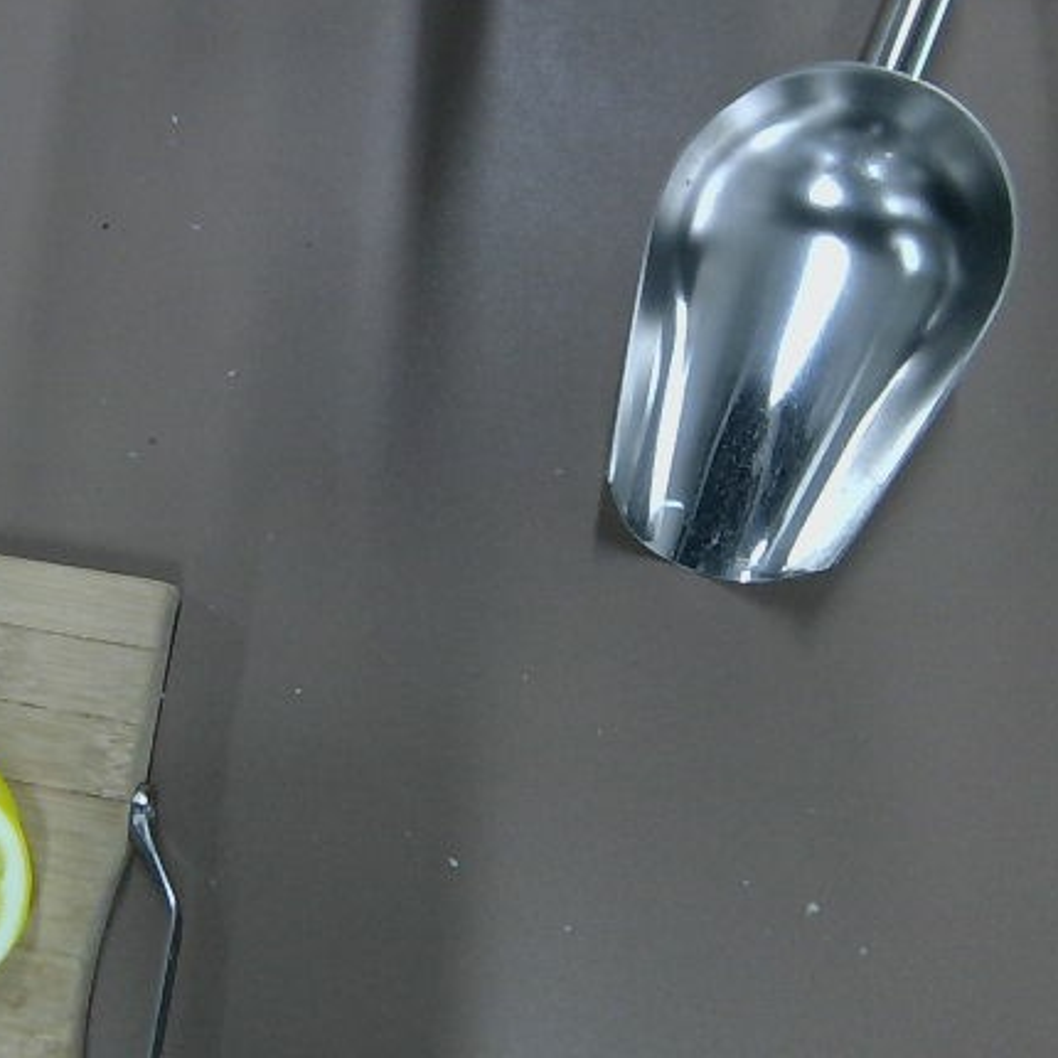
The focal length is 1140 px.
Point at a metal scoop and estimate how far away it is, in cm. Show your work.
Position in the image: (805, 318)
Edges: (688, 148), (1001, 304)
Span in pixels = √((1001 − 688)² + (304 − 148)²) = 350 px
True span ≈ 9.6 cm
Depth = focal length × true span ÷ span in pixels = 1140 × 9.6 ÷ 350 = 31.3 cm
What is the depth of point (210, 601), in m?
0.360
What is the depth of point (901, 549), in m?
0.343
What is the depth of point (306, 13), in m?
0.392
